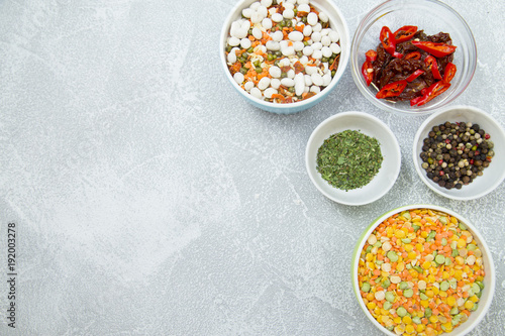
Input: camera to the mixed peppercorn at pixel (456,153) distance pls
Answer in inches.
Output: 16.2in
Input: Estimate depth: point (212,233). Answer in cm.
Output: 43.5cm
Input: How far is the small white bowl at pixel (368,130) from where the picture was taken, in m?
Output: 0.428m
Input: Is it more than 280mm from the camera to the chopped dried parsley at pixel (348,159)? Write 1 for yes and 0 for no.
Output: 1
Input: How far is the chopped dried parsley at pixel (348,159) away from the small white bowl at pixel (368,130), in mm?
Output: 33mm
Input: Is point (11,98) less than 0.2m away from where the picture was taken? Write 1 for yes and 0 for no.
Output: 0
